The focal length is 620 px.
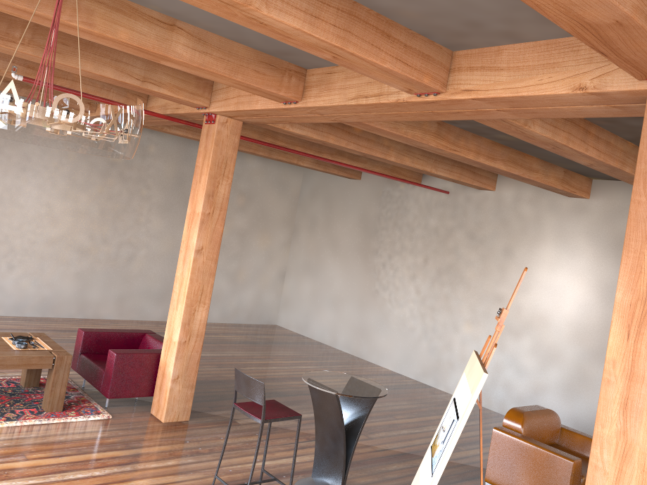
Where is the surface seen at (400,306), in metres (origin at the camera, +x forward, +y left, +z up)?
(10.46, -1.29, -1.06)

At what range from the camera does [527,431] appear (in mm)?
6007

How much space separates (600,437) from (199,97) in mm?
4528

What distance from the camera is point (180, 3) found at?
151 inches

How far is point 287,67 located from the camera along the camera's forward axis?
4822 mm

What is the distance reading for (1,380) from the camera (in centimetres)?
658

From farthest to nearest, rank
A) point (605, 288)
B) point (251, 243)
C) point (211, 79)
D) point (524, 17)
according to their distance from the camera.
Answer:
point (251, 243)
point (605, 288)
point (211, 79)
point (524, 17)

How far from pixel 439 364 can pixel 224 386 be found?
11.7ft

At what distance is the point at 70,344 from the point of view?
856cm

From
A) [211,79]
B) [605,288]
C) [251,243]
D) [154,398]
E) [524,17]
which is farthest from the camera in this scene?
[251,243]

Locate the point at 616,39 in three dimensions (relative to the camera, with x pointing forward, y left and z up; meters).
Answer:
(2.48, -1.19, 0.82)

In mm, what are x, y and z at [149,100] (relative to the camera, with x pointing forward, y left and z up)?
(7130, 2005, 1640)

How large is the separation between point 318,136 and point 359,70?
11.0 ft

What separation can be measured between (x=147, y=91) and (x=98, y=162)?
4.77 m

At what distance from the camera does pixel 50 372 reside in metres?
5.97

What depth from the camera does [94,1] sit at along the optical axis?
151 inches

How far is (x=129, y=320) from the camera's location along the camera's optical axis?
425 inches

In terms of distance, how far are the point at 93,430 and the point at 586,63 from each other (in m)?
5.03

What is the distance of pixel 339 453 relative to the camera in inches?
202

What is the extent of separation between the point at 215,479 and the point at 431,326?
5675mm

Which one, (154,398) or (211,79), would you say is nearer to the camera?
(211,79)

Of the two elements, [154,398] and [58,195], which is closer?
[154,398]
